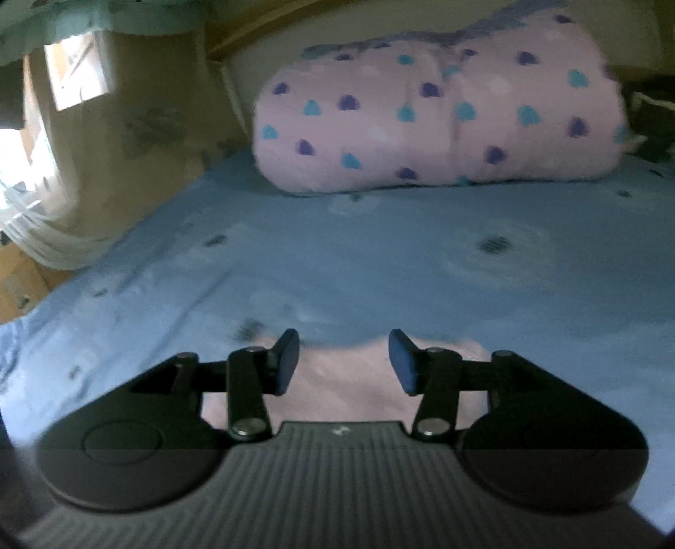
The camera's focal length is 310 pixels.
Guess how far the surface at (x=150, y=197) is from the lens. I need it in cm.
100.1 cm
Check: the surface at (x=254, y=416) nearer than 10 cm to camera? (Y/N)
Y
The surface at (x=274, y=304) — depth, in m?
0.432 m
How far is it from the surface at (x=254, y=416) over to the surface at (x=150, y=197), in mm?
1202 mm
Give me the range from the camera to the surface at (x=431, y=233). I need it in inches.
19.6 in
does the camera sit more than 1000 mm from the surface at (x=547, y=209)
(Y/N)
N
